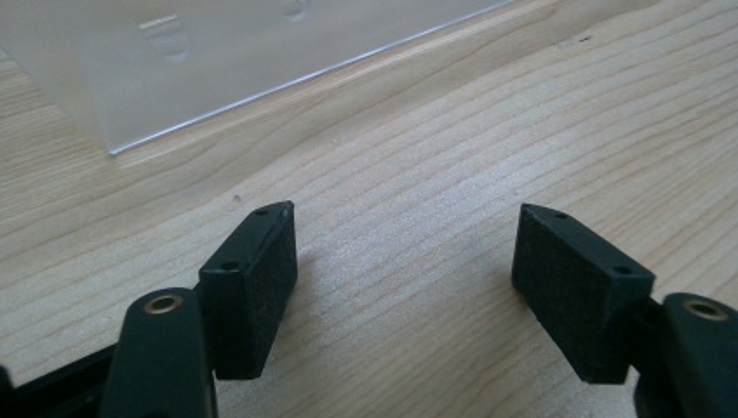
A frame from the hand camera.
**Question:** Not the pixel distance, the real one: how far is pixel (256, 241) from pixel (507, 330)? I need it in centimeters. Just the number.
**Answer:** 7.2

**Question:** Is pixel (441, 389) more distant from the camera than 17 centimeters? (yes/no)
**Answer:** no

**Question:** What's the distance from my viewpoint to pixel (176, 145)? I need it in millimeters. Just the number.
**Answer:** 131

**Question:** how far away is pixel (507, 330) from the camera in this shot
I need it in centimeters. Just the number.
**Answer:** 10.4

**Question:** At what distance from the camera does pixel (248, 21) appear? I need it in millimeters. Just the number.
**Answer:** 111

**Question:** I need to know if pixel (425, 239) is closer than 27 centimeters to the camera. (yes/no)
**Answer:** yes

